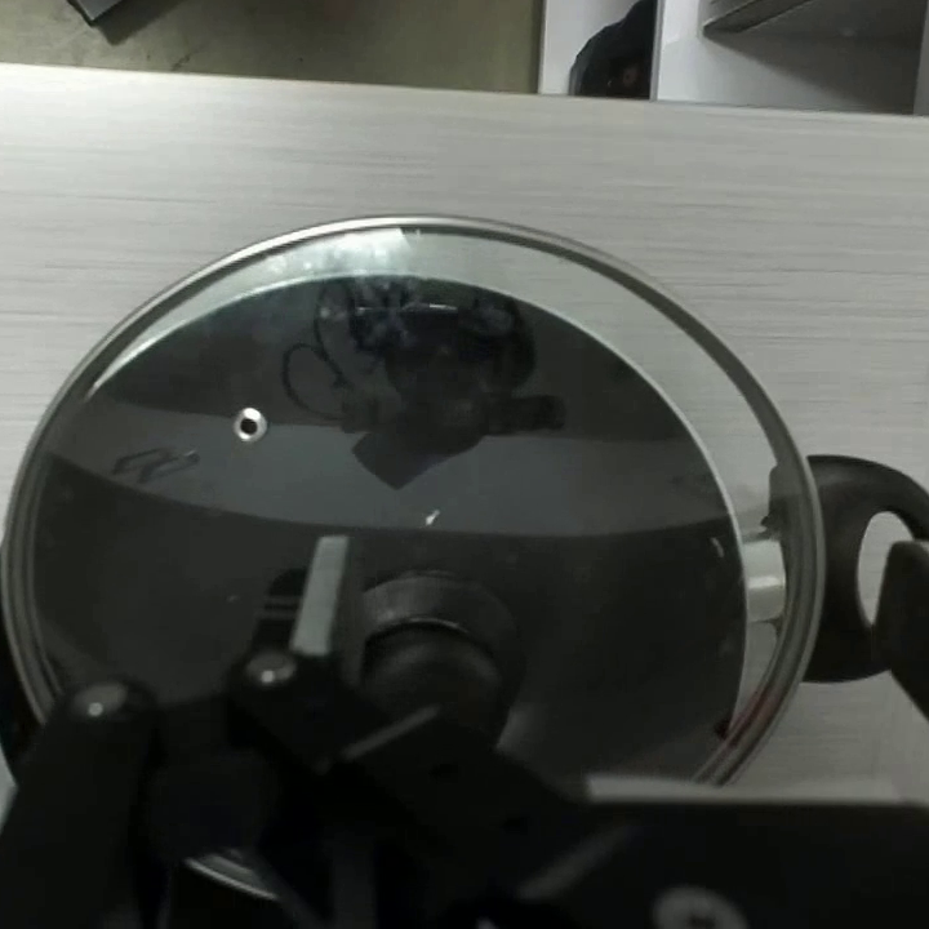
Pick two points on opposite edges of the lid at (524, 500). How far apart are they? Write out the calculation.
True span ≈ 23.4 cm
Edges: (33, 440), (820, 537)
Span in the image = sqrt((820 - 33)^2 + (537 - 440)^2) = 793 px
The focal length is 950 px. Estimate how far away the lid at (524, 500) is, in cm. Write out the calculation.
Depth = focal length * true span / span in the image = 950 * 23.4 / 793 = 28.0 cm
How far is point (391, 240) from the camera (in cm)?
26.1
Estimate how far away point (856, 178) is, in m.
0.39
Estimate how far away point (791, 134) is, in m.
0.38
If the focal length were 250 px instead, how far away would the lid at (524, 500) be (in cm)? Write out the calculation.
Depth = focal length * true span / span in the image = 250 * 23.4 / 793 = 7.4 cm
